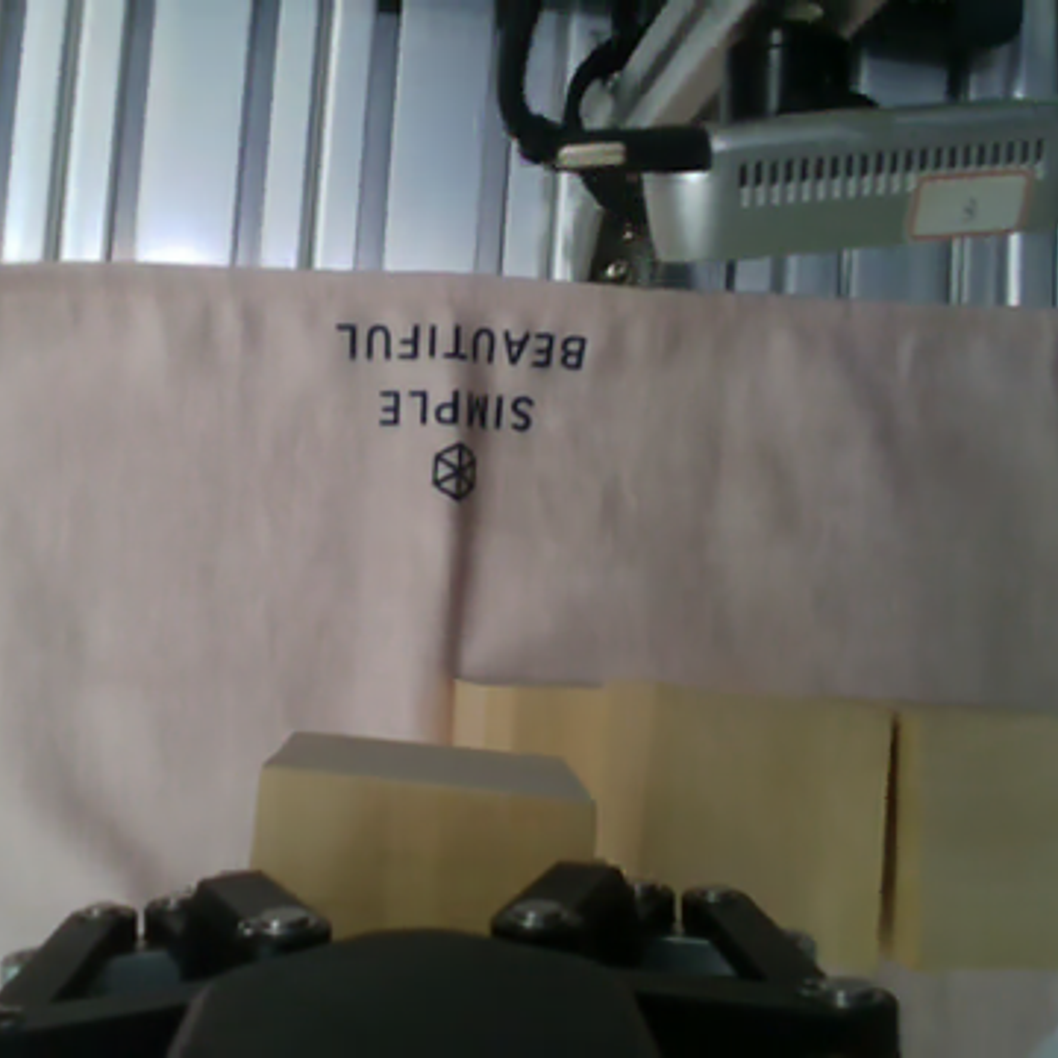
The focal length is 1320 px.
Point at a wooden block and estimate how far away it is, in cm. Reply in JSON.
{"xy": [1018, 780], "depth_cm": 31.9}
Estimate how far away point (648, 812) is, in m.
0.312
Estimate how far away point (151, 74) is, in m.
0.430
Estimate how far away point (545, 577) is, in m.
0.430
